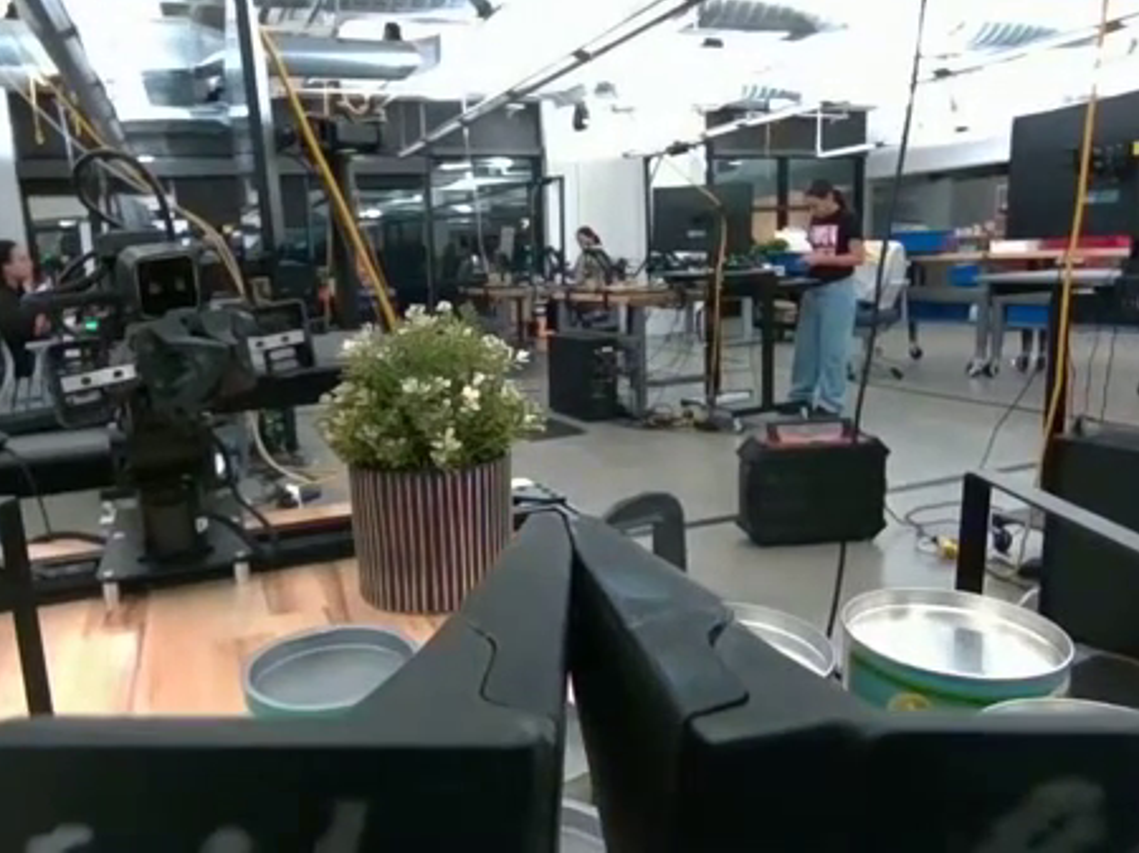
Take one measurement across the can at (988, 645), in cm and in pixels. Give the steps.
True size ~ 7.4 cm
Edges: (845, 652), (1072, 642)
Apparent size = sqrt((1072 - 845)**2 + (652 - 642)**2) = 227 px
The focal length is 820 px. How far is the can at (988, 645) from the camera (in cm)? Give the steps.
Distance = focal length * true size / apparent size = 820 * 7.4 / 227 = 26.7 cm
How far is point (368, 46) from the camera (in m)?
4.854
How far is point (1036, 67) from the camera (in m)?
4.975
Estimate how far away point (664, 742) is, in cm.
6.7
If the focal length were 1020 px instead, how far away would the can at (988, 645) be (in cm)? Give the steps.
Distance = focal length * true size / apparent size = 1020 * 7.4 / 227 = 33.3 cm
